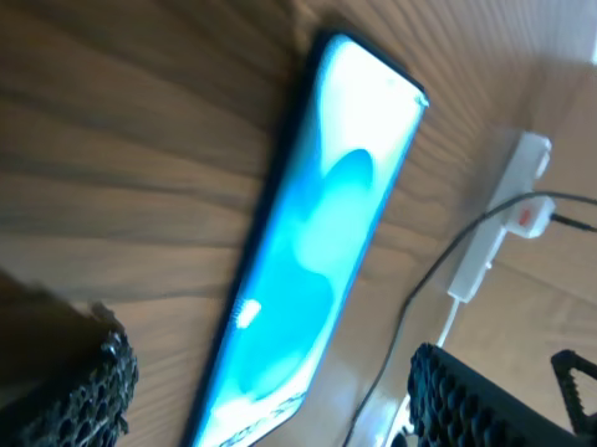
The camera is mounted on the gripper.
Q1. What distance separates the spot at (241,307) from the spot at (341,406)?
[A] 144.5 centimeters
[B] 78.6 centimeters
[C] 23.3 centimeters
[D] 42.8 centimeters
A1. C

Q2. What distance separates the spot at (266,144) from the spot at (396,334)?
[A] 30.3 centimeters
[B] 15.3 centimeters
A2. A

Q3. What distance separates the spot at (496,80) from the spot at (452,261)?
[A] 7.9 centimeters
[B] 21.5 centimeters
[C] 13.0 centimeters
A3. B

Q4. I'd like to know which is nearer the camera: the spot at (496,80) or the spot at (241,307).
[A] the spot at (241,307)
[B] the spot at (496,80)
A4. A

